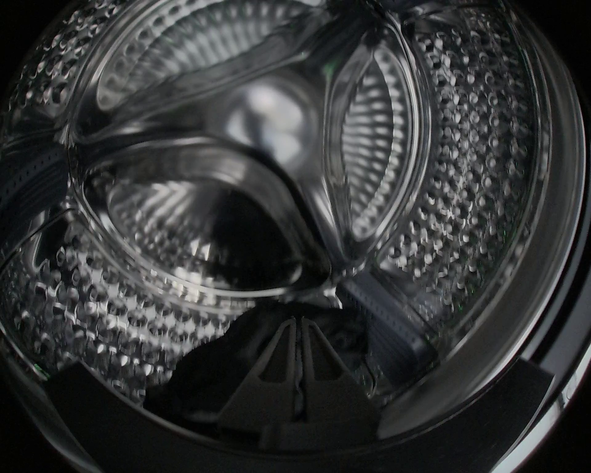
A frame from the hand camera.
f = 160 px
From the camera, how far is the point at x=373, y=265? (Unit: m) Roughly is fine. 0.26 metres.
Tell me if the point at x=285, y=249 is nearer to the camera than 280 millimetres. Yes.
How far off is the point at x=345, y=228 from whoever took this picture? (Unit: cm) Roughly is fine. 22 centimetres.
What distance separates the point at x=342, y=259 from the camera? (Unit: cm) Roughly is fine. 24 centimetres.
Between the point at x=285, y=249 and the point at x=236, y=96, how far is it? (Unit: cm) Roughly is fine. 18 centimetres.
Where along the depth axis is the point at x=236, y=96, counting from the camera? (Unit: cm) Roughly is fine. 10 centimetres.
